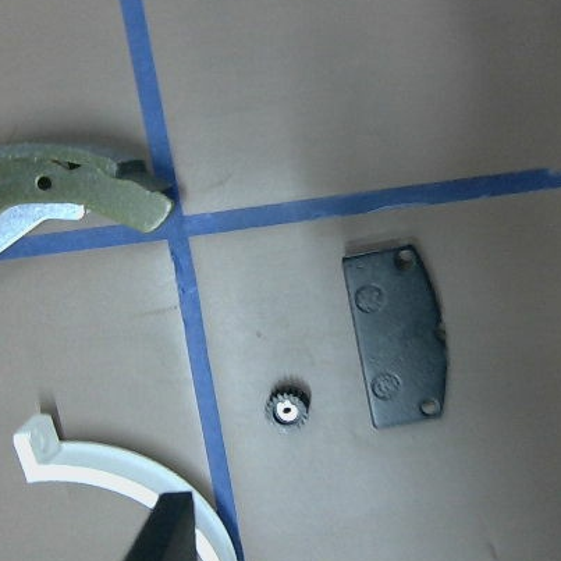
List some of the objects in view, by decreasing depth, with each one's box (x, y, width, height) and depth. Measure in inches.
1. small black gear: [266, 387, 43, 43], 14.2 in
2. black rectangular plate: [342, 245, 105, 182], 13.1 in

